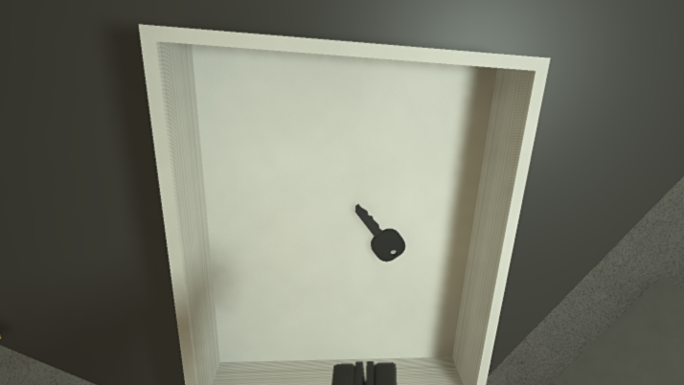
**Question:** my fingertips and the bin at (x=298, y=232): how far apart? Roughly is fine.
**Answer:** approx. 154 millimeters

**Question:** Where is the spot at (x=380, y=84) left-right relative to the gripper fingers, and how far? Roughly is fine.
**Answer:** right 4 millimeters

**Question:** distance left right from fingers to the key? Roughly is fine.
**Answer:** right 4 millimeters

